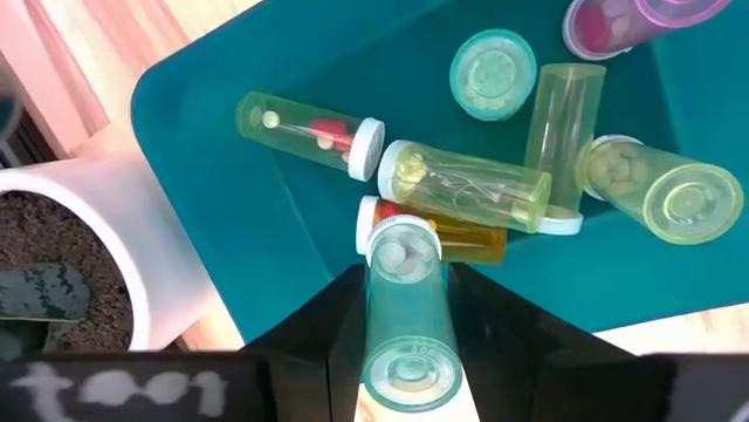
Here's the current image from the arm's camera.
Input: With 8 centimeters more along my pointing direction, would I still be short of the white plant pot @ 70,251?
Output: nope
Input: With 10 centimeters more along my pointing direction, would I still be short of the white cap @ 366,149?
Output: nope
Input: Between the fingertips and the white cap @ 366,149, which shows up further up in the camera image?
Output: the white cap @ 366,149
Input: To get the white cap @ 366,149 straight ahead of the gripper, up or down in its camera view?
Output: up
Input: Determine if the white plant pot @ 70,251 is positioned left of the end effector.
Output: yep
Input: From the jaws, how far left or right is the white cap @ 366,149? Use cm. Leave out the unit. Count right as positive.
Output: -1.5
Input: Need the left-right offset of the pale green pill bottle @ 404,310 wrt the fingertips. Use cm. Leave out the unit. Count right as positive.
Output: -0.4
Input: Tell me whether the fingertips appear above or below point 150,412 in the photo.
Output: above
